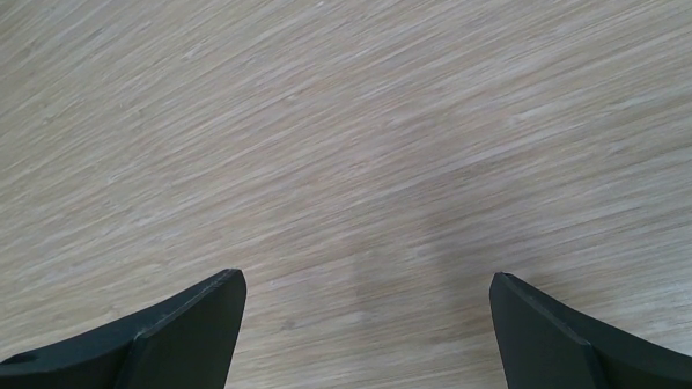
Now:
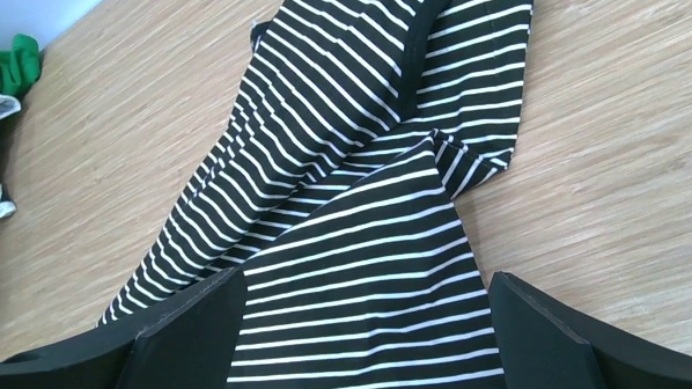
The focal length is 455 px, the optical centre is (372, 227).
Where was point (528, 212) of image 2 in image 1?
[551, 176]
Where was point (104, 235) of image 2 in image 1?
[59, 184]
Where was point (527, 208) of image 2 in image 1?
[550, 171]
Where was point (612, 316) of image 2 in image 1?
[647, 305]
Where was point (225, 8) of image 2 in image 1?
out of view
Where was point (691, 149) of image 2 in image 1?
out of view
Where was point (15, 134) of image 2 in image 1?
out of view
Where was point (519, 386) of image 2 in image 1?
on the gripper
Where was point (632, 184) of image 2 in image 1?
[683, 146]
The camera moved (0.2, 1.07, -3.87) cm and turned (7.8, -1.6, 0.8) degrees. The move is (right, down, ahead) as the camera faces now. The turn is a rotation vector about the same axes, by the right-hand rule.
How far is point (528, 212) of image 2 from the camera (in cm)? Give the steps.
In image 1: (551, 176)
Lens distortion: small
Corrected for the turn = (551, 176) rotated by (-7.8, 1.6, -0.8) degrees = (564, 235)
Shift in x = 564 − 528 = 36 px
Pixels from centre = 564 − 372 = 192 px
Depth = (focal length × move right − pixels from centre × move ahead) ÷ shift = (455 × 0.2 − 192 × (-3.87)) ÷ 36 = (91 − (-743.04)) ÷ 36 = 834.04 ÷ 36 = 23.2 cm
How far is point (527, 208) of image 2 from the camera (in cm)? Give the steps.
In image 1: (550, 171)
Lens distortion: small
Corrected for the turn = (550, 171) rotated by (-7.8, 1.6, -0.8) degrees = (563, 230)
Shift in x = 563 − 527 = 36 px
Pixels from centre = 563 − 372 = 191 px
Depth = (focal length × move right − pixels from centre × move ahead) ÷ shift = (455 × 0.2 − 191 × (-3.87)) ÷ 36 = (91 − (-739.17)) ÷ 36 = 830.17 ÷ 36 = 23.1 cm
